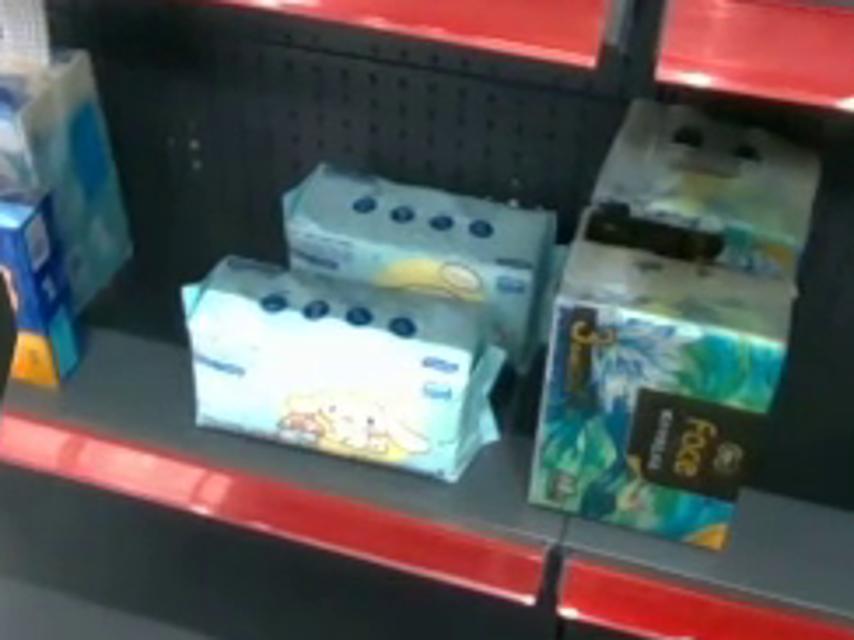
Operator: Say how far the grey shelf board at (813, 557) is from the teal box at (348, 372).
Robot: 33 centimeters
Operator: What's the grasp width for the teal box at (348, 372)?
Robot: 12 centimeters
Operator: how long the teal box at (348, 372) is?
Robot: 21 centimeters
Operator: Where along the depth axis is the grey shelf board at (813, 557), counting from the camera?
Robot: 76 centimeters
Operator: What depth does the camera see the teal box at (348, 372) at?
Robot: 76 centimeters
